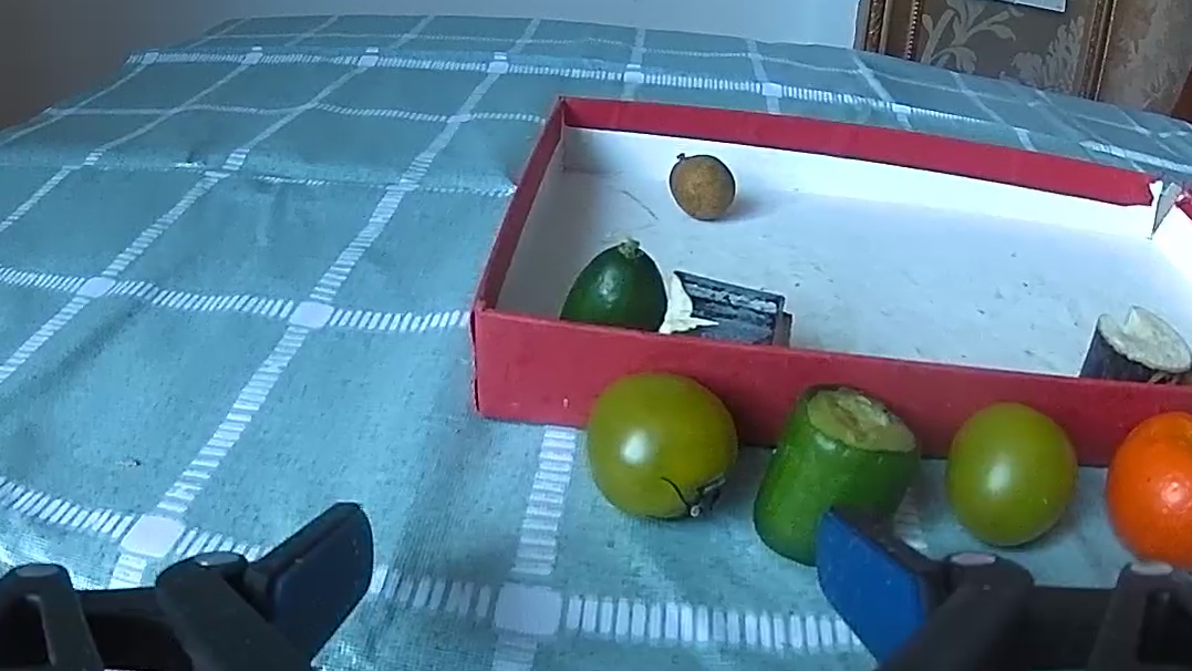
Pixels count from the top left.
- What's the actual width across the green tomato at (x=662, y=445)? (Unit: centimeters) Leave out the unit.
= 3.4
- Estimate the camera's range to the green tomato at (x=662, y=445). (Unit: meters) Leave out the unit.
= 0.174
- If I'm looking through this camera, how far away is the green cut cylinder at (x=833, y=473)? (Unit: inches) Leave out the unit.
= 6.7
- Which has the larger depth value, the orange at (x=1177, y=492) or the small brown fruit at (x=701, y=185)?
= small brown fruit
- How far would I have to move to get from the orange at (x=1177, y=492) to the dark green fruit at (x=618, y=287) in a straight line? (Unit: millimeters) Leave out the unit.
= 154
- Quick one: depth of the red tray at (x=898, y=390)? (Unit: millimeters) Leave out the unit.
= 192
